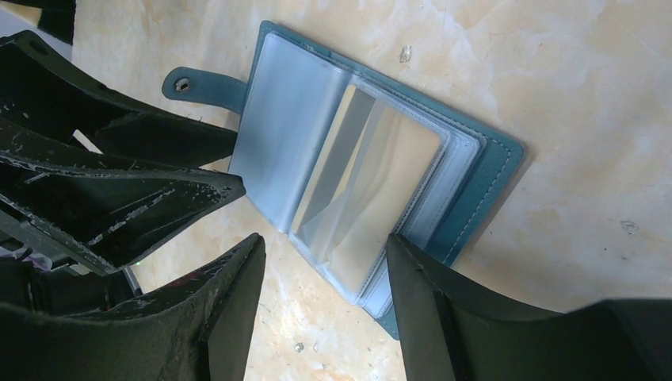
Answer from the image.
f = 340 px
How far are the fingers' ends from the holder seen at (486, 178)? Measure in centimetres. Format: JSON
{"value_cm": 6.9}

Measure the gap from the fingertips to the card seen at (388, 191). Measure in centimetres. Format: JSON
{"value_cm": 3.4}

